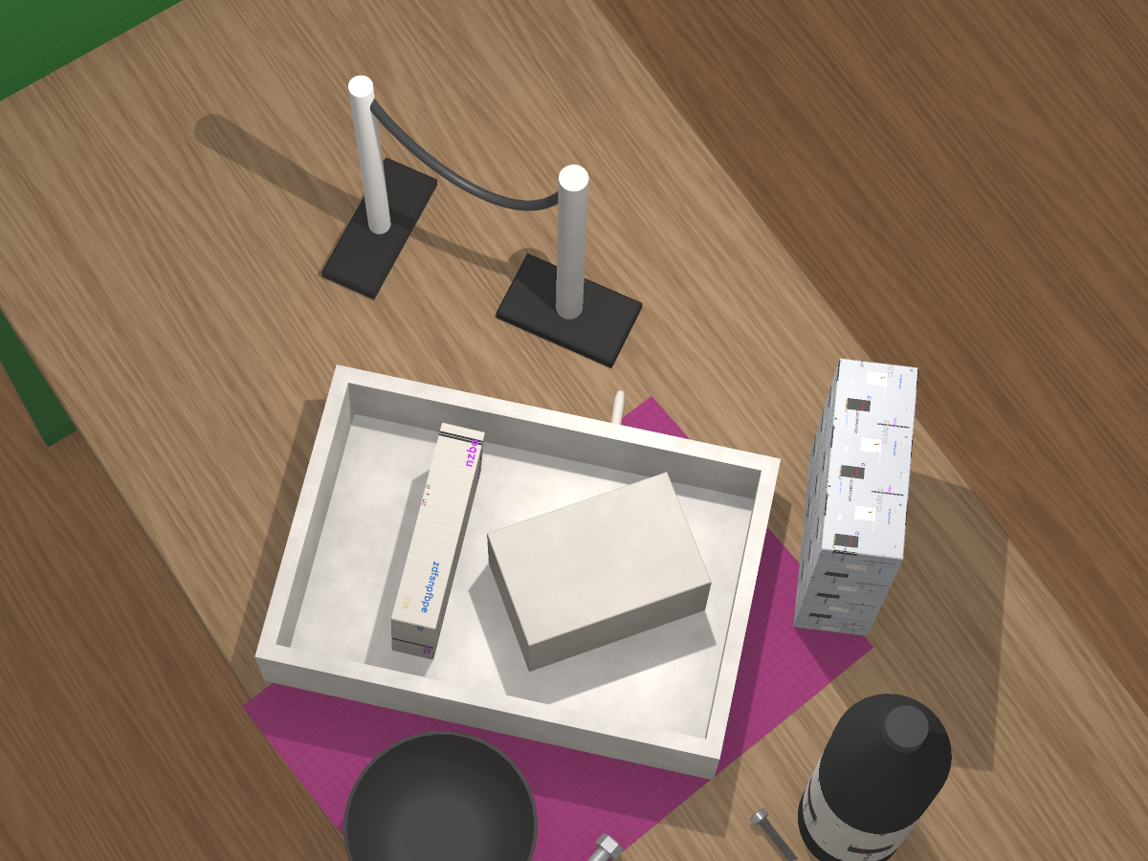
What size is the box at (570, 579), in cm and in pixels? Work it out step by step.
True size ≈ 16.3 cm
Edge pixels: (504, 603), (692, 537)
Size in the image = √((692 - 504)² + (603 - 537)²) = 199 px
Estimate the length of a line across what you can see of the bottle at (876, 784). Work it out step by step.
True size ≈ 8.5 cm
Edge pixels: (820, 757), (925, 809)
Size in the image = √((925 - 820)² + (809 - 757)²) = 117 px
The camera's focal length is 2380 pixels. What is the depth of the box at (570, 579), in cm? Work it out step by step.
Distance from the camera = focal length × true size / size in the image = 2380 × 16.3 / 199 = 194.9 cm
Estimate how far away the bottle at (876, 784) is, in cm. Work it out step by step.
Distance from the camera = focal length × true size / size in the image = 2380 × 8.5 / 117 = 172.9 cm
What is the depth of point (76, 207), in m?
2.13
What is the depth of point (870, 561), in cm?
181.5
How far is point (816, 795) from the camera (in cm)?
181.9
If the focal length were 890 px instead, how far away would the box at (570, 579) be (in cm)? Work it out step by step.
Distance from the camera = focal length × true size / size in the image = 890 × 16.3 / 199 = 72.9 cm
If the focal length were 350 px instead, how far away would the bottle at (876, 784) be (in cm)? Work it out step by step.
Distance from the camera = focal length × true size / size in the image = 350 × 8.5 / 117 = 25.4 cm
